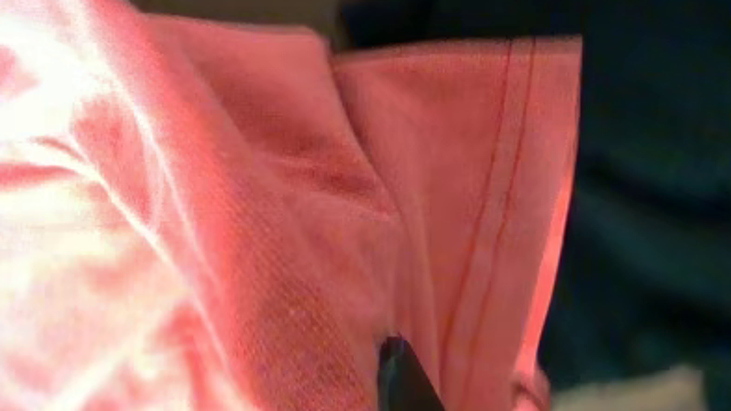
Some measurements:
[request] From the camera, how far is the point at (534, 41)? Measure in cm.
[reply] It's 18.4 cm away.
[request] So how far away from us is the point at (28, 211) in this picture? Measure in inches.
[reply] Somewhere near 8.9 in.
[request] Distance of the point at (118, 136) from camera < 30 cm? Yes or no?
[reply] Yes
